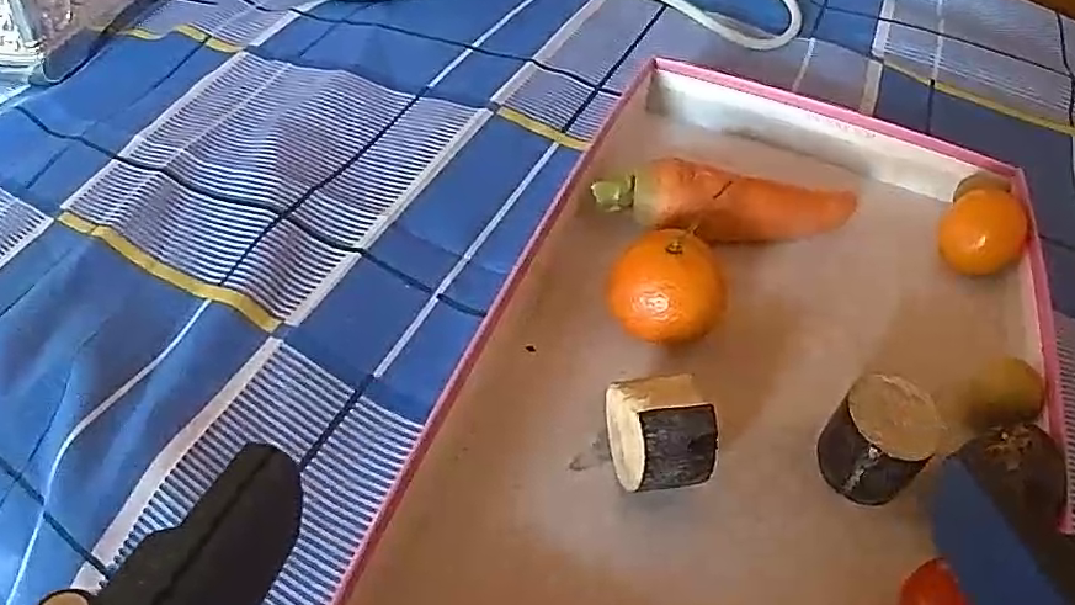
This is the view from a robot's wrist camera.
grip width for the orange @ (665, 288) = 39mm
